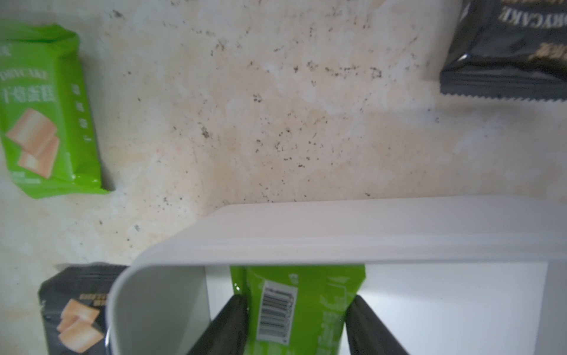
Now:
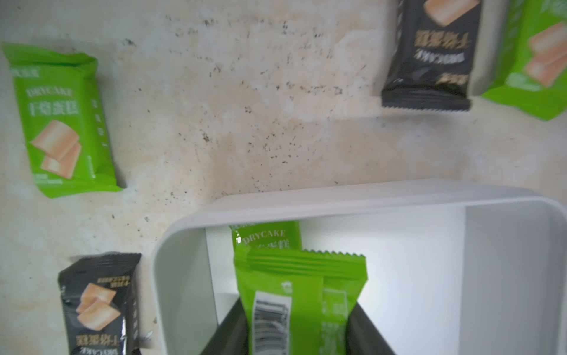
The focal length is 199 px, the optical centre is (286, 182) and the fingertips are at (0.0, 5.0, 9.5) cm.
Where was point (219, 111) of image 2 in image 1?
[222, 99]
